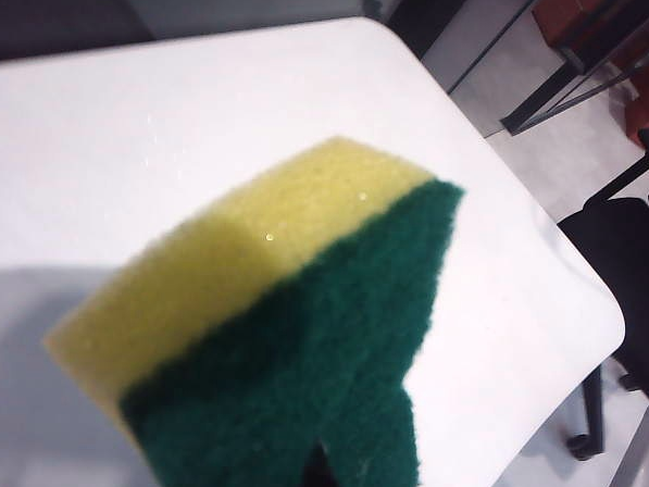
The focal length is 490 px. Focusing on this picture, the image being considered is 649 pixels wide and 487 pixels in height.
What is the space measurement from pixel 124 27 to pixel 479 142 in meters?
0.379

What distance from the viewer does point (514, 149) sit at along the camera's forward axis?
1.976 metres

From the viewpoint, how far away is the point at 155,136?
366 mm

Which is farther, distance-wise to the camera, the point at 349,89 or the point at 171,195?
the point at 349,89

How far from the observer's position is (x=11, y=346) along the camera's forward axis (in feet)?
0.852

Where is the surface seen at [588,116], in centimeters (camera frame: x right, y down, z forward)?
(130.2, -62.5, 242.5)

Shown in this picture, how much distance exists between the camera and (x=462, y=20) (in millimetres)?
706

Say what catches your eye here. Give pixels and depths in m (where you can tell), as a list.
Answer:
- sponge (279, 339)
- table (138, 122): 0.366 m

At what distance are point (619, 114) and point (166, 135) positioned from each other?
286.7 cm

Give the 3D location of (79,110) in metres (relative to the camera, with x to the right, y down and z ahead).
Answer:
(-0.171, -0.093, 0.348)

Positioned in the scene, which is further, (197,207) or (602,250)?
(602,250)

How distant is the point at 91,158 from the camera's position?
1.096ft

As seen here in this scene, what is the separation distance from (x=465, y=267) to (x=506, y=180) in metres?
0.152

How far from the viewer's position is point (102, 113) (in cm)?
35.6

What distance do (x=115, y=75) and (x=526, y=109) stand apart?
191.2 cm

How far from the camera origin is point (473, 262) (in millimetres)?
459

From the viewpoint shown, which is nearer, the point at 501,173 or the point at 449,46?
the point at 501,173

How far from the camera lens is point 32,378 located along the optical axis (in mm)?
257
